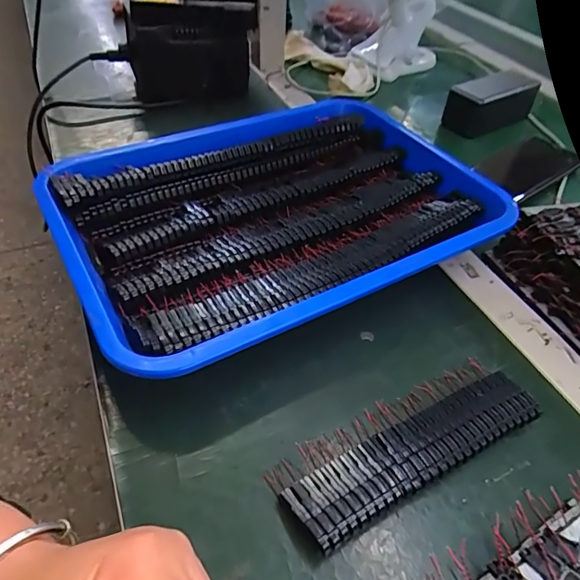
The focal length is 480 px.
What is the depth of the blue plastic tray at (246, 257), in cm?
42.4
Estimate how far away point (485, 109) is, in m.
0.595
